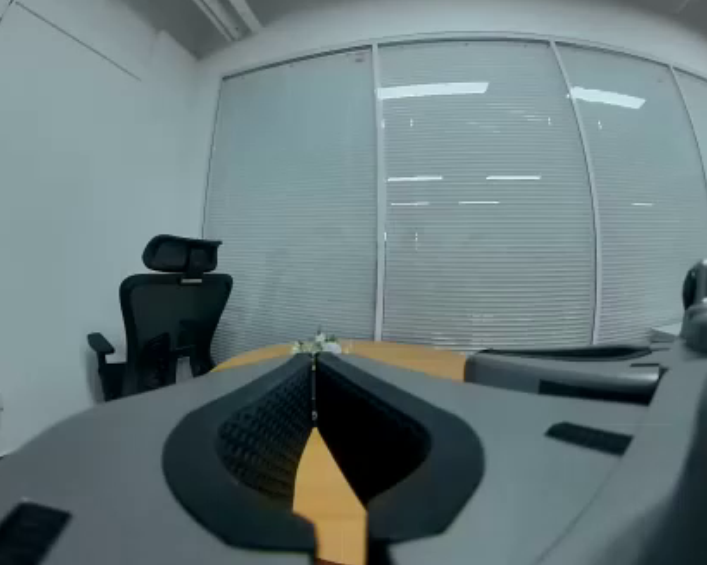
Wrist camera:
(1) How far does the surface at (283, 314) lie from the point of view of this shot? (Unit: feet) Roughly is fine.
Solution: 4 ft
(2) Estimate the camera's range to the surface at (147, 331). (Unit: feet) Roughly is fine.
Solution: 3 ft
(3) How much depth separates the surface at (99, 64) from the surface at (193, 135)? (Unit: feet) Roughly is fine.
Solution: 2 ft
